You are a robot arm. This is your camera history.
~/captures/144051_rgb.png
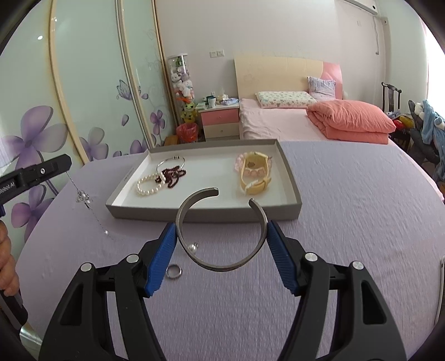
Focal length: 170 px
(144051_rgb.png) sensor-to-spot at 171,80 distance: 1.862 metres
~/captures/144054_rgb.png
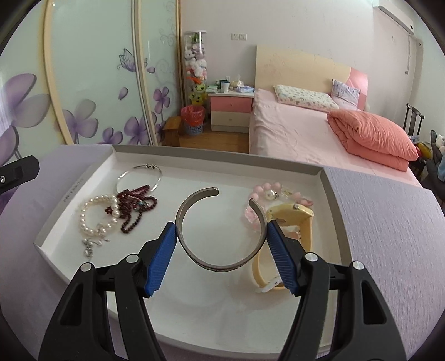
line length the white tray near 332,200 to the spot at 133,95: 1.406 metres
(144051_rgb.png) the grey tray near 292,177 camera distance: 0.263 metres
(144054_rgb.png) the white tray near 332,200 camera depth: 0.164 metres
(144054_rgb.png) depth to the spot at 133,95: 1.092 metres
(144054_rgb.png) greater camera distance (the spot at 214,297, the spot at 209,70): the spot at 209,70
